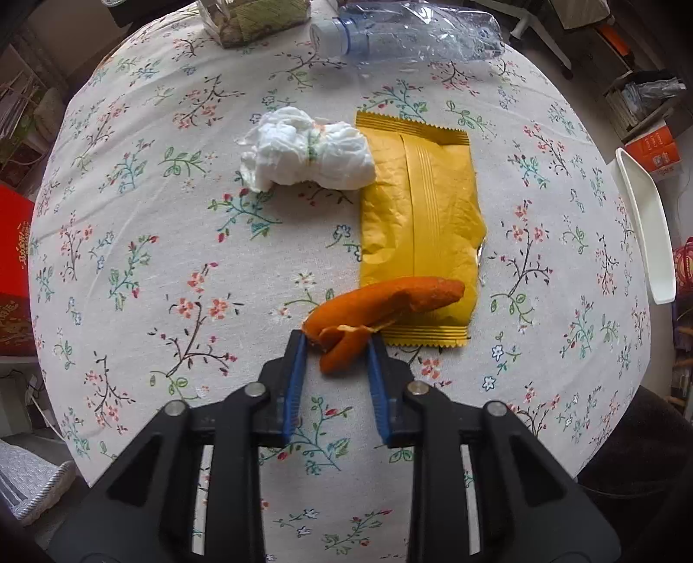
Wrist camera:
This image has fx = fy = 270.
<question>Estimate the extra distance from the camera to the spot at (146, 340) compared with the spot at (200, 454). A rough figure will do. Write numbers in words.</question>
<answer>Six centimetres.</answer>
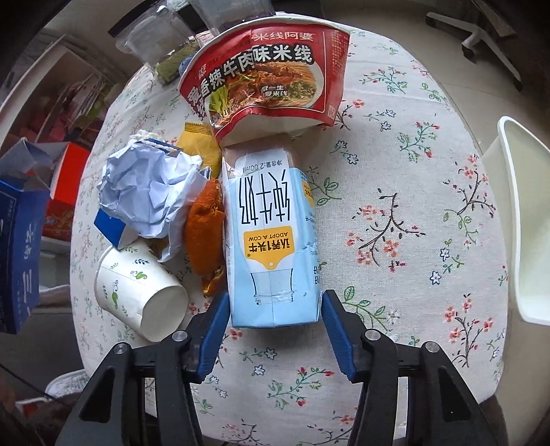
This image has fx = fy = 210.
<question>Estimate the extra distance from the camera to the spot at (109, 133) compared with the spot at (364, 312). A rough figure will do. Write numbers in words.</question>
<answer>Sixteen centimetres.</answer>
